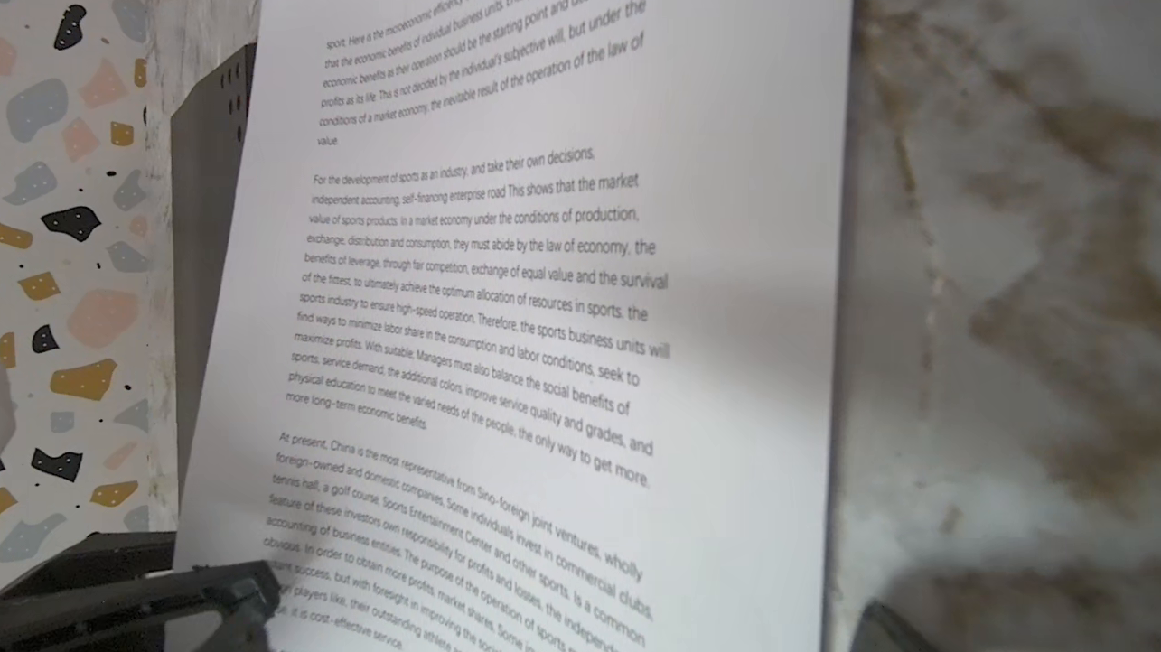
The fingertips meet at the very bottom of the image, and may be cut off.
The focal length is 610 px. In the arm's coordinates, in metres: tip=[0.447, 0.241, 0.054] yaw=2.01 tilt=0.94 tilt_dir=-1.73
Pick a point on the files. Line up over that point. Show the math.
Files: pixel (554, 320)
Going straight down, the gripper lands at: (694, 570)
Offset right in the image ≈ -0.039 m
Offset up in the image ≈ 0.045 m
Image right, in the arm's axes = (cos(yaw), sin(yaw)) = (cos(2.01), sin(2.01)) = (-0.425, 0.905)
Image up, in the arm's axes = (-sin(yaw), cos(yaw)) = (-0.905, -0.425)
Move = offset right · image right + offset up · image up = -0.039 · (-0.425, 0.905) + 0.045 · (-0.905, -0.425) = (-0.024, -0.054) m
Goal = tip + move = (0.447, 0.241) + (-0.024, -0.054) = (0.423, 0.187) m
Length of the move = √((-0.024)² + (-0.054)²) = 0.059 m
Lined up before moving (within 0.02 m)? 0.059 ≥ 0.02, so no
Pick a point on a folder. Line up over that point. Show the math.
Folder: pixel (206, 180)
Going straight down, the gripper lands at: (694, 570)
Offset right in the image ≈ -0.347 m
Offset up in the image ≈ 0.118 m
Image right, in the arm's axes = (cos(yaw), sin(yaw)) = (cos(2.01), sin(2.01)) = (-0.425, 0.905)
Image up, in the arm's axes = (-sin(yaw), cos(yaw)) = (-0.905, -0.425)
Move = offset right · image right + offset up · image up = -0.347 · (-0.425, 0.905) + 0.118 · (-0.905, -0.425) = (0.041, -0.364) m
Goal = tip + move = (0.447, 0.241) + (0.041, -0.364) = (0.488, -0.123) m
Length of the move = √(0.041² + (-0.364)²) = 0.366 m
Lined up before moving (within 0.02 m)? 0.366 ≥ 0.02, so no
